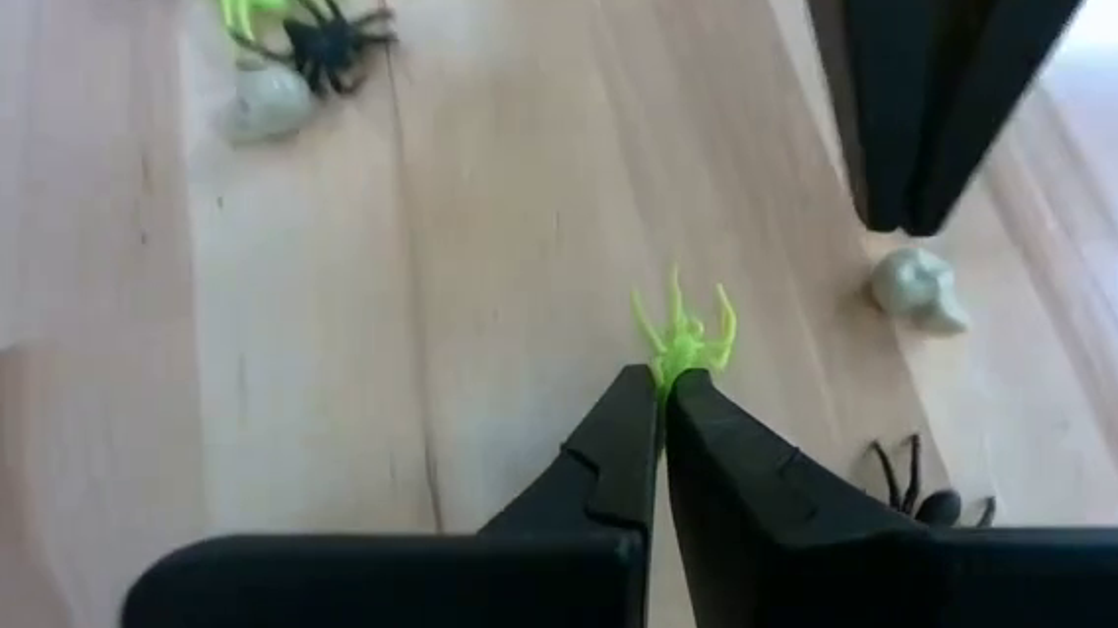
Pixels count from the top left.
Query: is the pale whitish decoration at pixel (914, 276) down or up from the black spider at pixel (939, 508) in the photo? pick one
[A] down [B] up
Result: [B] up
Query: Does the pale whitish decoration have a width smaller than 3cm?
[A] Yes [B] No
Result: [A] Yes
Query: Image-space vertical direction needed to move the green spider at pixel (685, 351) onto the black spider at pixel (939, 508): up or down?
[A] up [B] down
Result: [B] down
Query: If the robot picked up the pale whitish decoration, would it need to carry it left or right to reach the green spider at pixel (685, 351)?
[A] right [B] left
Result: [B] left
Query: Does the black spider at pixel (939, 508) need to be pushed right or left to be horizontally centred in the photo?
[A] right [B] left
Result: [B] left
